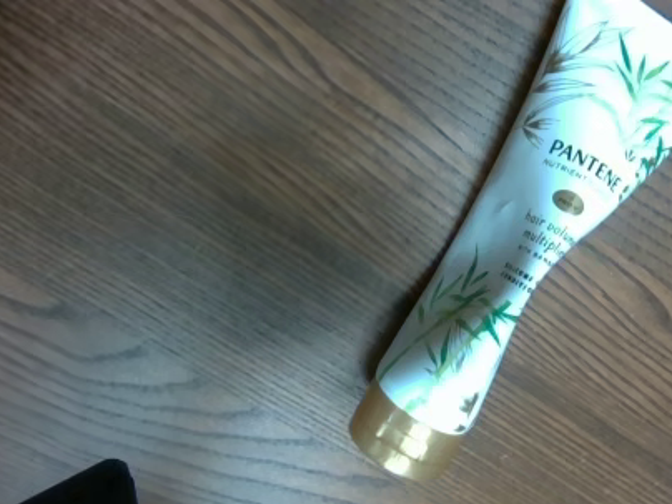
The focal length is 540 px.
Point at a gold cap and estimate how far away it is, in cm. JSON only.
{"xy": [415, 449], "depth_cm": 22.3}
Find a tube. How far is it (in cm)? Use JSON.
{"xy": [629, 84], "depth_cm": 20.3}
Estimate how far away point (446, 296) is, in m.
0.229
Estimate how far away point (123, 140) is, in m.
0.225
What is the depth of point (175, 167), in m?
0.230
